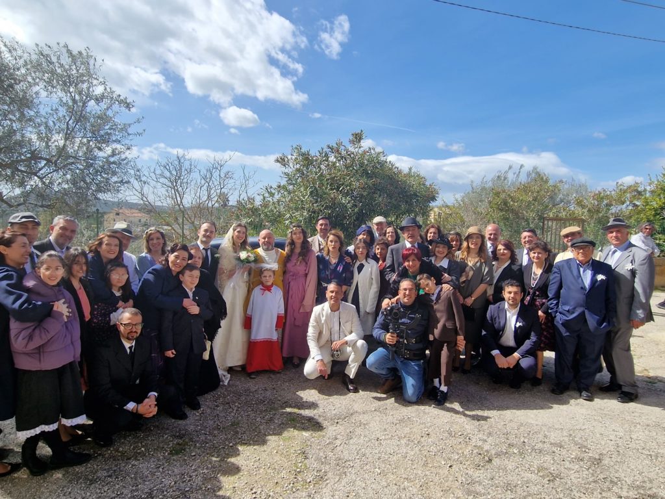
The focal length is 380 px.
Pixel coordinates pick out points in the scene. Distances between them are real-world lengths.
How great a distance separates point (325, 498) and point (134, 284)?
117 inches

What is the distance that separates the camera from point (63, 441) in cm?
301

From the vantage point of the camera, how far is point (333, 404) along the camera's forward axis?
413 cm

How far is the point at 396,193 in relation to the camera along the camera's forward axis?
32.4ft

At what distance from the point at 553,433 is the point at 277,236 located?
685cm

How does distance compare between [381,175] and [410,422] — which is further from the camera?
[381,175]

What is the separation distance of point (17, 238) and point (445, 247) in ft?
14.5

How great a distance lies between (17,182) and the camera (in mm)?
8289

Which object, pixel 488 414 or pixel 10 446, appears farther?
pixel 488 414

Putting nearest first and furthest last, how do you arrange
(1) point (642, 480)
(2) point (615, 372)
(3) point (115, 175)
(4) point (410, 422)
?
(1) point (642, 480), (4) point (410, 422), (2) point (615, 372), (3) point (115, 175)

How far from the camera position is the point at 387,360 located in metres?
4.49

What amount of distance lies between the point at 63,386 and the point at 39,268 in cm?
91

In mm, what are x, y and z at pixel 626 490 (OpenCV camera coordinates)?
(2153, 1763, 2812)

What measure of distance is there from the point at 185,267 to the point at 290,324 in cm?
180

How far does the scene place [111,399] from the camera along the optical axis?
3193 mm

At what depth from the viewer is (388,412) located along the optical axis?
3.96 meters

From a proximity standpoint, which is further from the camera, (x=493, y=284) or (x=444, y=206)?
(x=444, y=206)

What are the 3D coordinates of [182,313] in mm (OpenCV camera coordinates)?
(-1537, 654, 3926)

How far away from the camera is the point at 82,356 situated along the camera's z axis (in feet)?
10.9

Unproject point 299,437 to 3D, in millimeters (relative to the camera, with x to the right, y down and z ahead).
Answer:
(-299, 1681, 3432)

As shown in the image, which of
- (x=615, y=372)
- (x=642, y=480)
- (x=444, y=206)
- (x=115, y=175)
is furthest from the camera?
(x=444, y=206)

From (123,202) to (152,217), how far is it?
781 millimetres

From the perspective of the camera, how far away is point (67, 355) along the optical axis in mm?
2861
